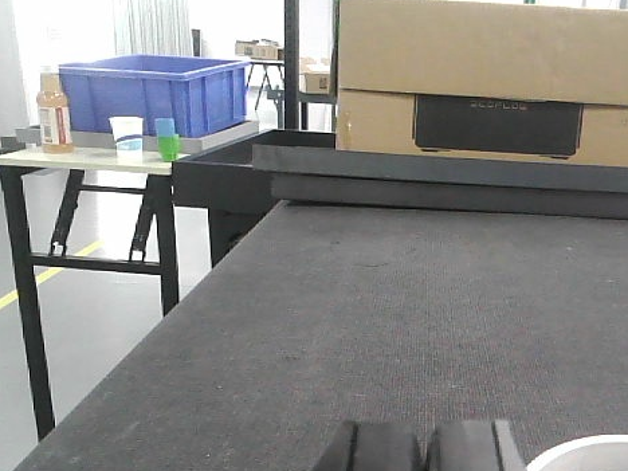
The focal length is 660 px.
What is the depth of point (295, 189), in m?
0.955
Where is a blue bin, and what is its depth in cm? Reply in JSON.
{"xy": [150, 91], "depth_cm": 144.0}
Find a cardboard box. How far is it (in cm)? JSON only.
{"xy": [501, 77], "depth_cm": 92.7}
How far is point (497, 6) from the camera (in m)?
0.939
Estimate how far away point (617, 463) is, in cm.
38.3
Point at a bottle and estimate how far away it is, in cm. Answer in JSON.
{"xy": [53, 112], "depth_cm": 136.0}
